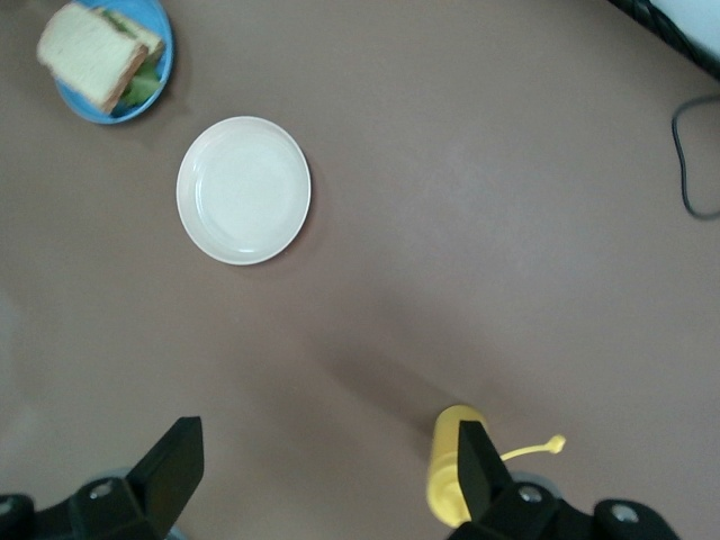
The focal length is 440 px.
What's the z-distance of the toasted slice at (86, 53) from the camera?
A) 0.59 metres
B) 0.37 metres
A
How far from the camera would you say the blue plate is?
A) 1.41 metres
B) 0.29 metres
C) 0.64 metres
C
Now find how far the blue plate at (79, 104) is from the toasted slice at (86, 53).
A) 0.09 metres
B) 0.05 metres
A
